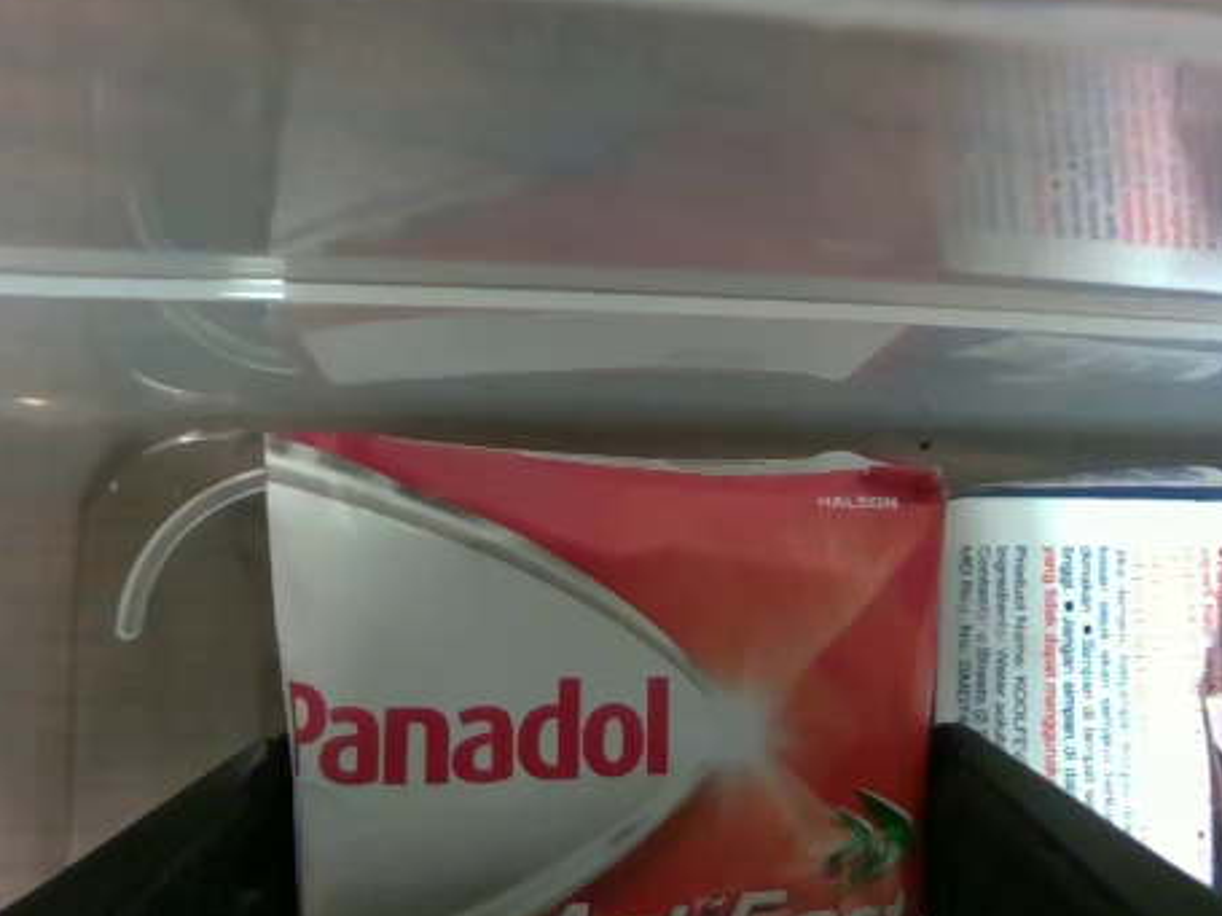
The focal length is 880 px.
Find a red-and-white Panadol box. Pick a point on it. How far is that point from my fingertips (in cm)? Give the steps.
Where the fingertips would meet: at (590, 776), depth ≈ 9.5 cm
Red-and-white Panadol box: at (608, 640), depth ≈ 8.2 cm
Forward = object depth - fingertip depth = 8.2 - 9.5 = -1.3 cm
Right of the fingertips ≈ 0.2 cm
Down from the fingertips ≈ -1.7 cm
Total distance = √(forward² + right² + down²) = √((-1.3)² + 0.2² + (-1.7)²) = 2.1 cm
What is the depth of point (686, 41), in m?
0.126
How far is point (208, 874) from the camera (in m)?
0.072
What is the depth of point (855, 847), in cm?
8.5
